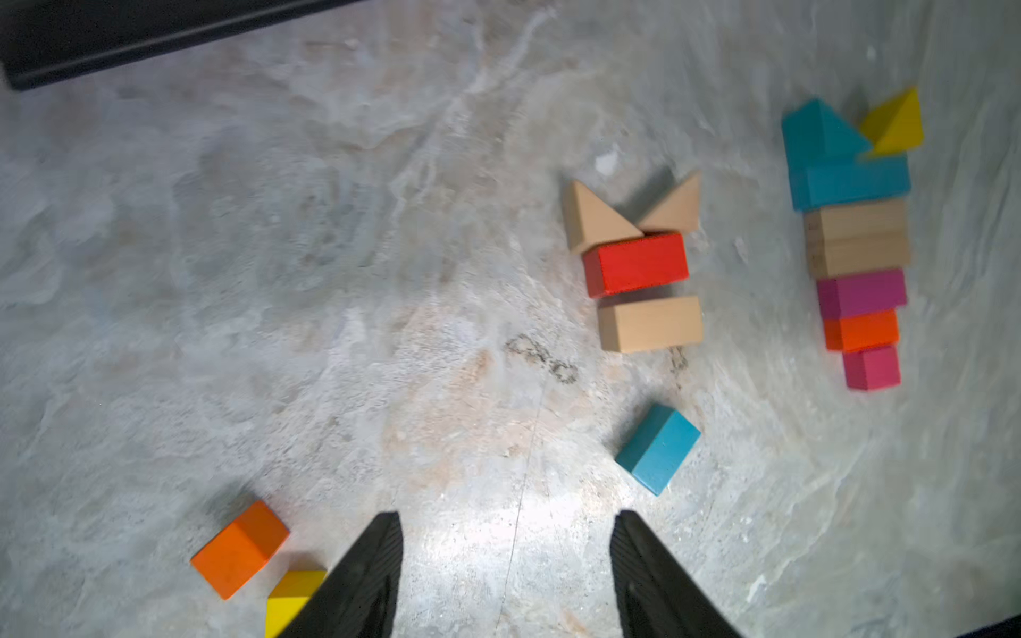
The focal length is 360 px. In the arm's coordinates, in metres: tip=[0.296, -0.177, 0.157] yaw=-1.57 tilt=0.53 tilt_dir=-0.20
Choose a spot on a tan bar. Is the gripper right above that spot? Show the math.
Tan bar: pixel (652, 322)
Spot straight below the gripper: (478, 416)
Offset right in the picture: about 0.111 m
Offset up in the picture: about 0.058 m
Picture right, in the arm's axes = (cos(yaw), sin(yaw)) = (cos(-1.57), sin(-1.57)) = (0.001, -1.000)
Picture up, in the arm's axes = (-sin(yaw), cos(yaw)) = (1.000, 0.001)
Move = offset right * picture right + offset up * picture up = 0.111 * (0.001, -1.000) + 0.058 * (1.000, 0.001) = (0.058, -0.111) m
New position = tip + move = (0.296, -0.177) + (0.058, -0.111) = (0.354, -0.288) m
Distance to move = sqrt(0.058^2 + (-0.111)^2) = 0.125 m
Lined up (within 0.02 m)? 0.125 >= 0.02, so no
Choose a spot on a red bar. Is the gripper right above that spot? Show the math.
Red bar: pixel (636, 264)
Spot straight below the gripper: (478, 416)
Offset right in the picture: about 0.100 m
Offset up in the picture: about 0.093 m
Picture right, in the arm's axes = (cos(yaw), sin(yaw)) = (cos(-1.57), sin(-1.57)) = (0.001, -1.000)
Picture up, in the arm's axes = (-sin(yaw), cos(yaw)) = (1.000, 0.001)
Move = offset right * picture right + offset up * picture up = 0.100 * (0.001, -1.000) + 0.093 * (1.000, 0.001) = (0.093, -0.100) m
New position = tip + move = (0.296, -0.177) + (0.093, -0.100) = (0.389, -0.277) m
Distance to move = sqrt(0.093^2 + (-0.100)^2) = 0.137 m
Lined up (within 0.02 m)? 0.137 >= 0.02, so no
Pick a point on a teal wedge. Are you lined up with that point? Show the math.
Teal wedge: pixel (817, 131)
Spot straight below the gripper: (478, 416)
Offset right in the picture: about 0.238 m
Offset up in the picture: about 0.187 m
Picture right, in the arm's axes = (cos(yaw), sin(yaw)) = (cos(-1.57), sin(-1.57)) = (0.001, -1.000)
Picture up, in the arm's axes = (-sin(yaw), cos(yaw)) = (1.000, 0.001)
Move = offset right * picture right + offset up * picture up = 0.238 * (0.001, -1.000) + 0.187 * (1.000, 0.001) = (0.187, -0.238) m
New position = tip + move = (0.296, -0.177) + (0.187, -0.238) = (0.483, -0.415) m
Distance to move = sqrt(0.187^2 + (-0.238)^2) = 0.303 m
Lined up (within 0.02 m)? 0.303 >= 0.02, so no
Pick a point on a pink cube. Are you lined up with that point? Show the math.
Pink cube: pixel (873, 368)
Spot straight below the gripper: (478, 416)
Offset right in the picture: about 0.294 m
Offset up in the picture: about 0.029 m
Picture right, in the arm's axes = (cos(yaw), sin(yaw)) = (cos(-1.57), sin(-1.57)) = (0.001, -1.000)
Picture up, in the arm's axes = (-sin(yaw), cos(yaw)) = (1.000, 0.001)
Move = offset right * picture right + offset up * picture up = 0.294 * (0.001, -1.000) + 0.029 * (1.000, 0.001) = (0.029, -0.294) m
New position = tip + move = (0.296, -0.177) + (0.029, -0.294) = (0.325, -0.471) m
Distance to move = sqrt(0.029^2 + (-0.294)^2) = 0.295 m
Lined up (within 0.02 m)? 0.295 >= 0.02, so no
